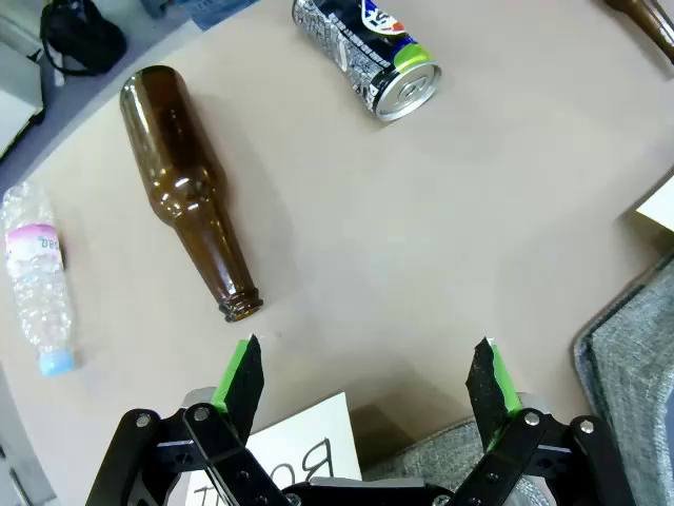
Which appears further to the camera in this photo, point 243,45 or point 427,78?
point 243,45

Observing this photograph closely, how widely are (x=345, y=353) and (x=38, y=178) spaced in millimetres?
356

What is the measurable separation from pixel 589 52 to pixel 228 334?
35.8 centimetres

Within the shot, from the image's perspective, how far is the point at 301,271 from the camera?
0.820 feet

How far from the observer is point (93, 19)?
3.903ft

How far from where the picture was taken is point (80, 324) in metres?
0.279

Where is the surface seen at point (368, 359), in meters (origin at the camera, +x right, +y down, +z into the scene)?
(0.020, 0.065, 0.238)

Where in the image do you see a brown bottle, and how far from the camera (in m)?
(191, 190), 0.227 m

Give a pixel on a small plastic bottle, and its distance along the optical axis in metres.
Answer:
(37, 278), 0.250 metres

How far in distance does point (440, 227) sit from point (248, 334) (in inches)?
5.77

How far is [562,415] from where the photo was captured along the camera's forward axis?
21.3 centimetres

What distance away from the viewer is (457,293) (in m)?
0.233

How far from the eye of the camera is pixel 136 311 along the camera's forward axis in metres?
0.269

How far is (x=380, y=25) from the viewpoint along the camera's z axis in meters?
0.211

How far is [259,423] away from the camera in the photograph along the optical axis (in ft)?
0.804

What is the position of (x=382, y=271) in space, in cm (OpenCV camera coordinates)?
(2.9, 0.8, 24.2)

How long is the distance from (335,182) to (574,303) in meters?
0.181

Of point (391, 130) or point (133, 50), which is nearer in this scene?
point (391, 130)

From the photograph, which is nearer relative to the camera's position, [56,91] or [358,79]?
[358,79]
